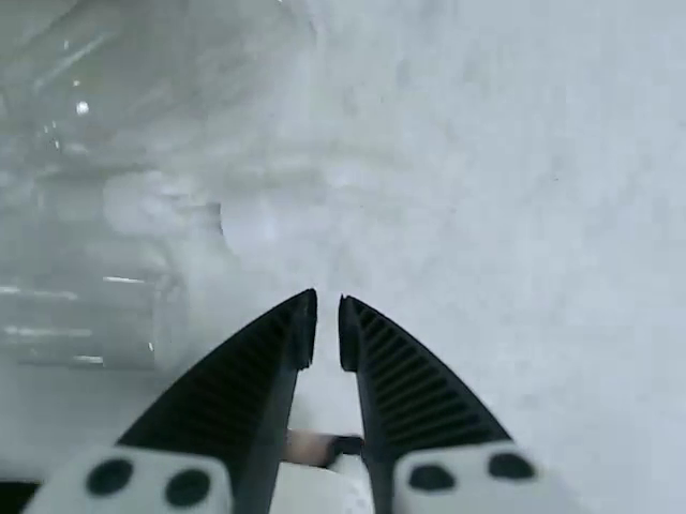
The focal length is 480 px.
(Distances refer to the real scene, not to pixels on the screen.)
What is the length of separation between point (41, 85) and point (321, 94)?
0.339 ft

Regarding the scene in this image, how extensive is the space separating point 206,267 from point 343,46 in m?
0.106

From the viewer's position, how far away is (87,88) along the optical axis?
0.179 m

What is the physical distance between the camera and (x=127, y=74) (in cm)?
17.7

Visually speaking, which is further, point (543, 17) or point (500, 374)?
point (500, 374)

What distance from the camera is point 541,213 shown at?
0.644ft

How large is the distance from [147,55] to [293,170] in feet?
0.215

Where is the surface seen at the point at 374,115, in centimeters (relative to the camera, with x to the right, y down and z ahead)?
(0.8, -5.4, 18.2)

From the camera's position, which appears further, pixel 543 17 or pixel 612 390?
pixel 612 390

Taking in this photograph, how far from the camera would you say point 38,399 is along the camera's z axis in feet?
0.785

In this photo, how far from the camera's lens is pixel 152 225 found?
202 mm

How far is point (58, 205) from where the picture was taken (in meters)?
0.199

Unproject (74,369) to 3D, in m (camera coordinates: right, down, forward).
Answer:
(-0.133, 0.054, 0.232)

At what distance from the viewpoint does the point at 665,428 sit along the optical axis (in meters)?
0.243

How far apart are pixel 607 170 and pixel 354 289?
0.112m

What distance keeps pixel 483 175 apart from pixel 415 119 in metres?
0.035

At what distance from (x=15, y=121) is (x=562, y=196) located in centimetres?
21.4

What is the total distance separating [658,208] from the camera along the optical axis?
196mm

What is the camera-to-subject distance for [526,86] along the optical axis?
17.7cm

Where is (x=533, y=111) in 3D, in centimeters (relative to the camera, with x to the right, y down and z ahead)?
(6.7, -5.4, 18.1)
